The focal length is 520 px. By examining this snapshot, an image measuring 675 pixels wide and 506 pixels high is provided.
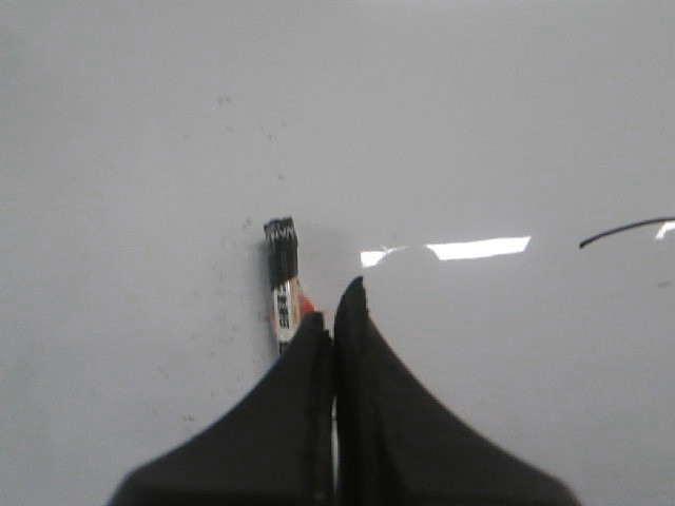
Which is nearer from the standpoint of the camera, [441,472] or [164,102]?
[441,472]

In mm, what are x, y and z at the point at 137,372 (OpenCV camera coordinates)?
(-133, 95, 345)

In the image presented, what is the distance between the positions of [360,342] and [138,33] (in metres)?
0.356

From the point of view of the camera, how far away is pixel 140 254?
356 millimetres

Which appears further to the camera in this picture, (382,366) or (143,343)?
(143,343)

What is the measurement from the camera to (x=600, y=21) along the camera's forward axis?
378mm

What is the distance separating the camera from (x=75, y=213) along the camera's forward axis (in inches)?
14.20

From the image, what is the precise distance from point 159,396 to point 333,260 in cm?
14.5

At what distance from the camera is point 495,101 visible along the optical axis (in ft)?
1.218

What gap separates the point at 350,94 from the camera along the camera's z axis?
0.372 m

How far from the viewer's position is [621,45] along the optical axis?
37.6cm

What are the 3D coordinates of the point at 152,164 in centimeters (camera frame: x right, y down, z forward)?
(-13.1, -4.6, 36.5)

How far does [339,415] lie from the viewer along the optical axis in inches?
4.26

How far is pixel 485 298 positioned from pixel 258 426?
0.989ft

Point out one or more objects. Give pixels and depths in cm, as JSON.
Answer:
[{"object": "marker", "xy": [282, 278], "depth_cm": 32.6}]

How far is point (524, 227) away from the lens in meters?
0.360

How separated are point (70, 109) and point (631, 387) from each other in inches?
16.86
